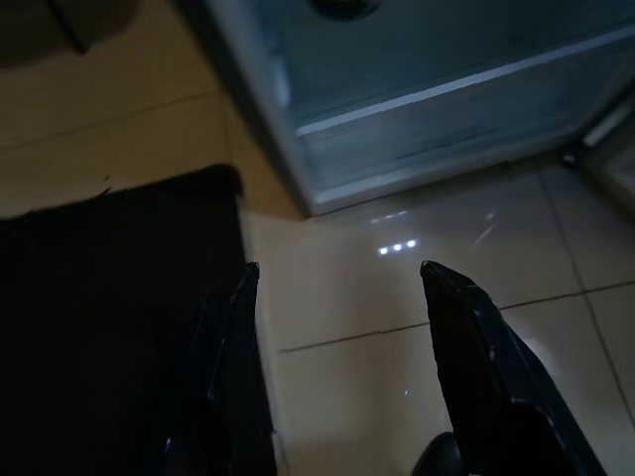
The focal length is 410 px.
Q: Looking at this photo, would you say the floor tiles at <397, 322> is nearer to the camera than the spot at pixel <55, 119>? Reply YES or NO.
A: YES
